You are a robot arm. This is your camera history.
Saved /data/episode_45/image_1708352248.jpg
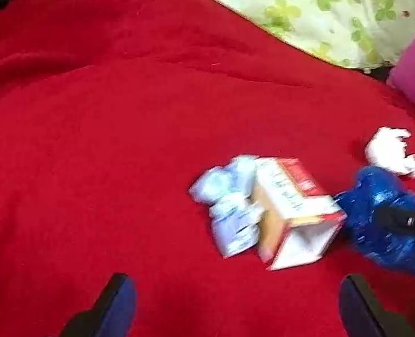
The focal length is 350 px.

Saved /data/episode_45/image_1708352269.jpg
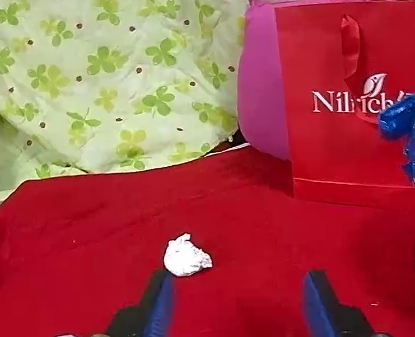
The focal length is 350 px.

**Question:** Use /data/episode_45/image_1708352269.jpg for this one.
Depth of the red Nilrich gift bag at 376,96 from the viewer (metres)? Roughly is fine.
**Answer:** about 0.43 m

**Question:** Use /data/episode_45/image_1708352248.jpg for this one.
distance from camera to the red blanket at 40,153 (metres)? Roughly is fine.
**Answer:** about 0.28 m

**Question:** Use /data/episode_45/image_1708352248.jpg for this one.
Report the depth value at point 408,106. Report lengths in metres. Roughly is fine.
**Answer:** about 0.64 m

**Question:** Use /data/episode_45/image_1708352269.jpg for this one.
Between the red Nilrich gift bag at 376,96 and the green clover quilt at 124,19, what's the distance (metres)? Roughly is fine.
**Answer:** about 0.87 m

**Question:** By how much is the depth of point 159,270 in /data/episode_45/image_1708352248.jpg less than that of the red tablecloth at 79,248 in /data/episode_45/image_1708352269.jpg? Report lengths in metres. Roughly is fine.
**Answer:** 0.42 m

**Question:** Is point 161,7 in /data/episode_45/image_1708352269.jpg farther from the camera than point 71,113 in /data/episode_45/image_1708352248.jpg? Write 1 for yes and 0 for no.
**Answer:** 1

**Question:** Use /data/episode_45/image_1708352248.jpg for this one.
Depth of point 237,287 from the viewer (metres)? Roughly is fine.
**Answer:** about 0.22 m

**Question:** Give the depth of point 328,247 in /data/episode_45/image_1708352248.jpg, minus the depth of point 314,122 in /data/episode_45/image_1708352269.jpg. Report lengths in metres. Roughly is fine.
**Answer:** -0.23 m

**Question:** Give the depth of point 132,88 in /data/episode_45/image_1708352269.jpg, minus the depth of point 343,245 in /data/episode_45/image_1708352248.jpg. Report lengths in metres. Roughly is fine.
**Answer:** 0.79 m

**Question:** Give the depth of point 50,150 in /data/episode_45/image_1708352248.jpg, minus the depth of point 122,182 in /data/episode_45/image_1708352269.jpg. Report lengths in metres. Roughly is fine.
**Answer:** -0.56 m

